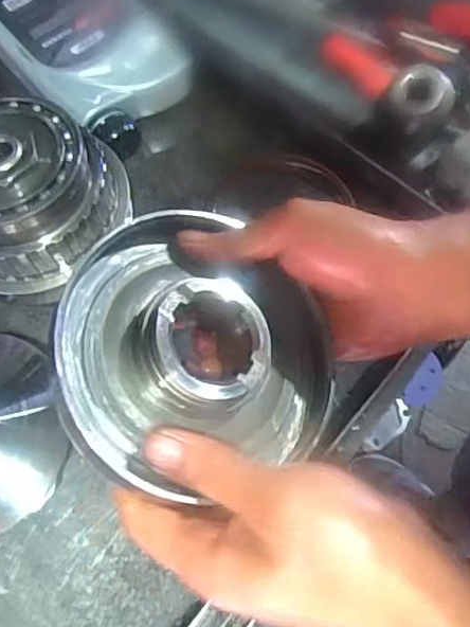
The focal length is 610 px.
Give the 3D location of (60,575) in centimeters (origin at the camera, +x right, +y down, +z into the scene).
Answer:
(-10.7, 15.9, 40.4)

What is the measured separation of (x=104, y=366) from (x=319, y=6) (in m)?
0.488

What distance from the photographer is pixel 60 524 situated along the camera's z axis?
41.4 centimetres

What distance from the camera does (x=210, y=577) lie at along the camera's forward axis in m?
0.256

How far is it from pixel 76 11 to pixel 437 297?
1.359ft

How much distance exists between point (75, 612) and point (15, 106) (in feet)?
1.066

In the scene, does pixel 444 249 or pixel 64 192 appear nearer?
pixel 444 249

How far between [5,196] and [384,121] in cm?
35.1

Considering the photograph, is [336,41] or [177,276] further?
[336,41]

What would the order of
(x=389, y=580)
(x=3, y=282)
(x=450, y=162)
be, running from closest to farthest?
1. (x=389, y=580)
2. (x=3, y=282)
3. (x=450, y=162)

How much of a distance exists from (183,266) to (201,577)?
140mm

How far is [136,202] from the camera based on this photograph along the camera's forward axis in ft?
1.641

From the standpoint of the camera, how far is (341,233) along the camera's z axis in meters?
0.299

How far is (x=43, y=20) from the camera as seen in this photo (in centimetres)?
51.0

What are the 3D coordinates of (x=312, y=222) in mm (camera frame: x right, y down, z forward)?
(39, -46, 301)

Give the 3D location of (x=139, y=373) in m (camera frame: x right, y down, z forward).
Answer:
(-0.044, 0.026, 0.288)

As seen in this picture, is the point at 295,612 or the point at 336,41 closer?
the point at 295,612

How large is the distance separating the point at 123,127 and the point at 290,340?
229mm

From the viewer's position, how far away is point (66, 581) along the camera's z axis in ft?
1.322

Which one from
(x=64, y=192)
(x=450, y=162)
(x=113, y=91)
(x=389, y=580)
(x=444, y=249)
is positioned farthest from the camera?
(x=450, y=162)

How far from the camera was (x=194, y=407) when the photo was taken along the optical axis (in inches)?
11.43

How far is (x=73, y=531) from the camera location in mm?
413

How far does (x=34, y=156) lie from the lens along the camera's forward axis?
15.67 inches
